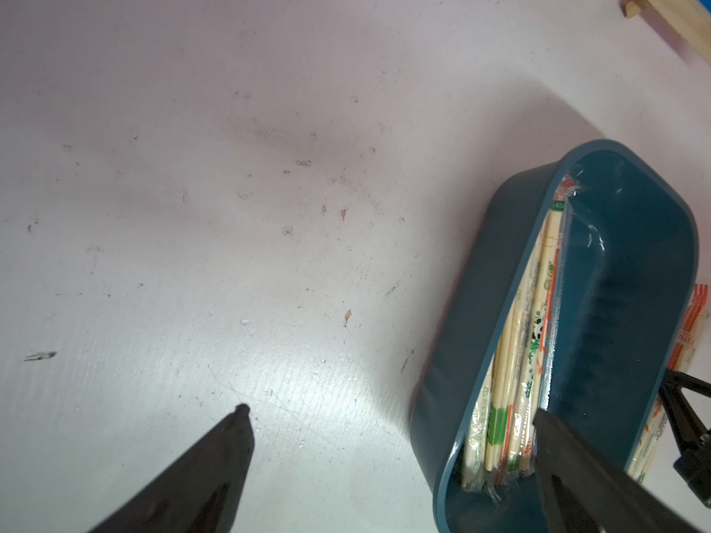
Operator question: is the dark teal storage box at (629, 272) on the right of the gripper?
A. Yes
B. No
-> A. Yes
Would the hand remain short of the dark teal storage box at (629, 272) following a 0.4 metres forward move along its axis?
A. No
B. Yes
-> A. No
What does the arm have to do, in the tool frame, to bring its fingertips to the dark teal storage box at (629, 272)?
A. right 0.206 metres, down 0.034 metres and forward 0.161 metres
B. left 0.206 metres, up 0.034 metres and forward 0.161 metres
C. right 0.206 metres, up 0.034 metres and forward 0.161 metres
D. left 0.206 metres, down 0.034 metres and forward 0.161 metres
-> A. right 0.206 metres, down 0.034 metres and forward 0.161 metres
